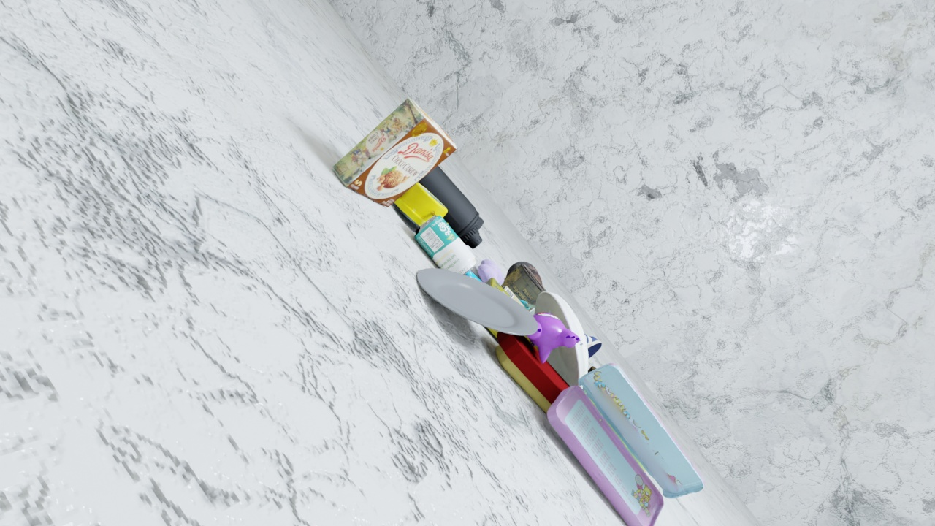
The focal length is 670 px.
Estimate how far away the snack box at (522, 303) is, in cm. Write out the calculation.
Opposite edges: (494, 278), (494, 338)
Physical span ~ 10.0 cm
Span in pixels = 338 - 278 = 60 px
Distance = focal length * physical span / span in pixels = 670 * 10.0 / 60 = 111.7 cm
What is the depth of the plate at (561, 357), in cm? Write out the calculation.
Opposite edges: (553, 293), (575, 385)
Physical span ~ 15.4 cm
Span in pixels = sqrt((575 - 553)**2 + (385 - 293)**2) = 95 px
Distance = focal length * physical span / span in pixels = 670 * 15.4 / 95 = 108.6 cm
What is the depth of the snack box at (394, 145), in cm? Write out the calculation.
Opposite edges: (355, 192), (433, 120)
Physical span ~ 15.3 cm
Span in pixels = sqrt((433 - 355)**2 + (192 - 120)**2) = 106 px
Distance = focal length * physical span / span in pixels = 670 * 15.3 / 106 = 96.7 cm
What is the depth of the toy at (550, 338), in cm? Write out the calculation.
Opposite edges: (533, 315), (579, 341)
Physical span ~ 7.6 cm
Span in pixels = sqrt((579 - 533)**2 + (341 - 315)**2) = 53 px
Distance = focal length * physical span / span in pixels = 670 * 7.6 / 53 = 96.1 cm
